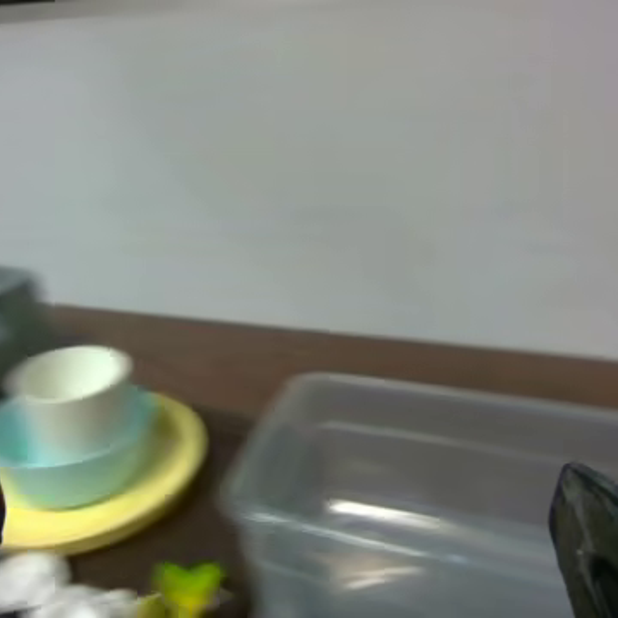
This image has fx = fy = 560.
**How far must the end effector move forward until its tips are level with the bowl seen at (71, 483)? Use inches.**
About 8.2 inches.

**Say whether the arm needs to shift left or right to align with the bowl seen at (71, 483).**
Left.

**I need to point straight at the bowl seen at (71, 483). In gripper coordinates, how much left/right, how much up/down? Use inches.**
Left by 5.2 inches, down by 7.3 inches.

